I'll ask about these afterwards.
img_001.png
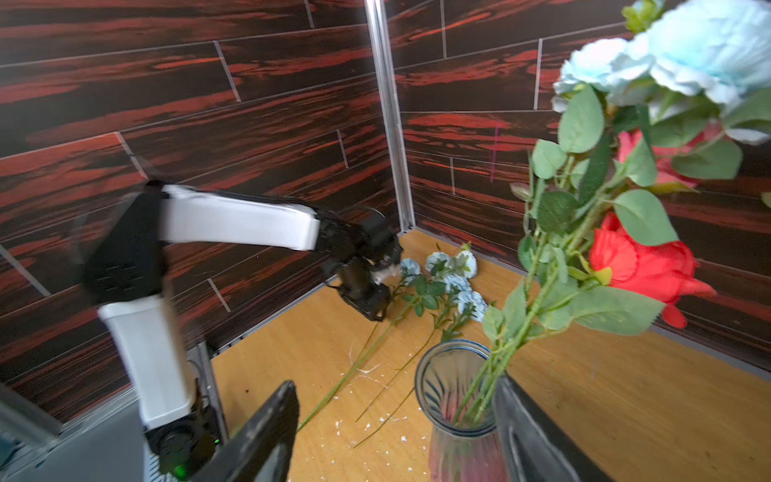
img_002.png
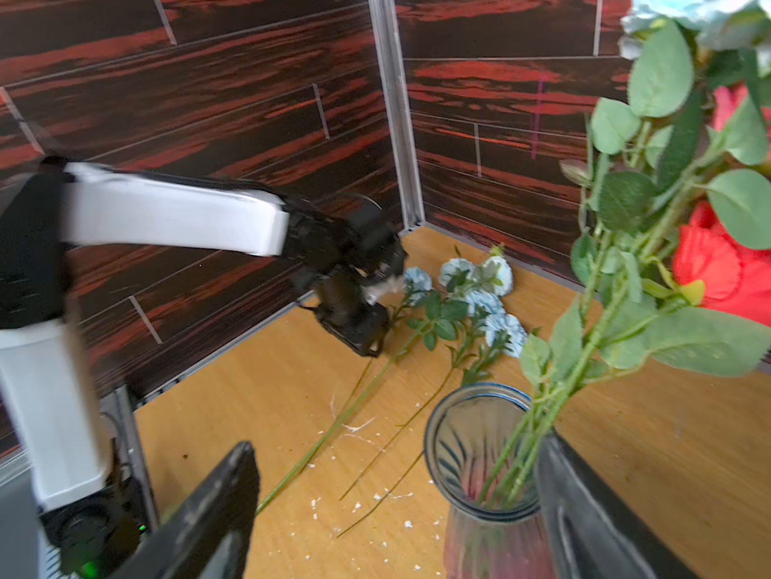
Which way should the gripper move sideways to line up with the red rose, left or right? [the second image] right
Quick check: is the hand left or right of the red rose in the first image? left
